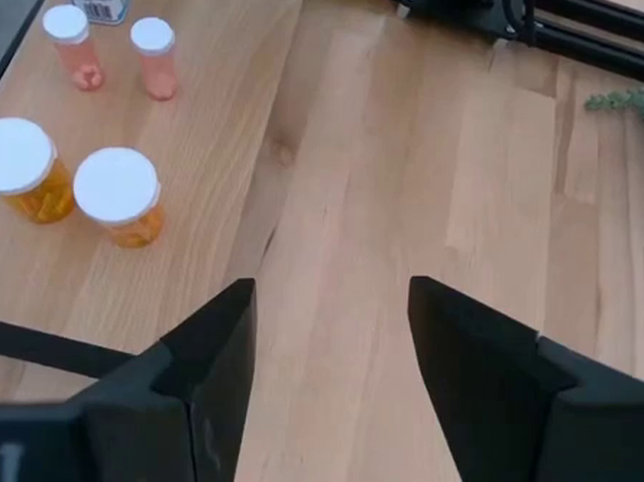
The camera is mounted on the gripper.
**Question:** Give the horizontal direction the white cap seen at (9, 151) has to move in to be centred in the image.
Options: right | left
**Answer:** right

**Question:** Does the orange-bodied bottle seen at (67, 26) measure narrower than 1.1cm?
Options: No | Yes
**Answer:** No

**Question:** In image coordinates, must the white cap seen at (9, 151) move up or down to reach the orange-bodied bottle?
Options: down | up
**Answer:** up

